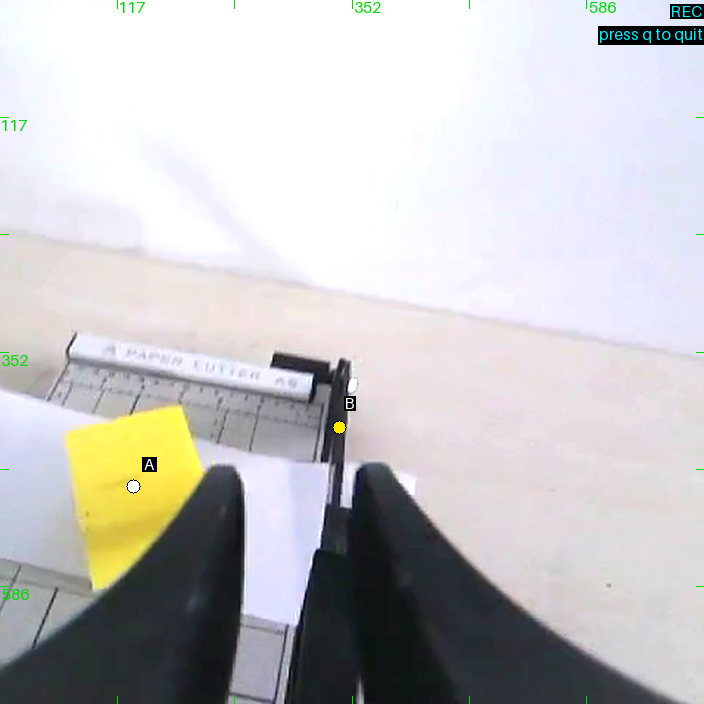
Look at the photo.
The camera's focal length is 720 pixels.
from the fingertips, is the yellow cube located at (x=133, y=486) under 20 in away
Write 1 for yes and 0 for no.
1
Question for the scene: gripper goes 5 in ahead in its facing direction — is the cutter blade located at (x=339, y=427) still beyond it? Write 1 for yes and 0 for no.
1
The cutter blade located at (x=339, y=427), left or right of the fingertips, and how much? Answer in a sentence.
The left/right gap between the gripper fingers and the cutter blade located at (x=339, y=427) measures 1.1 in right.
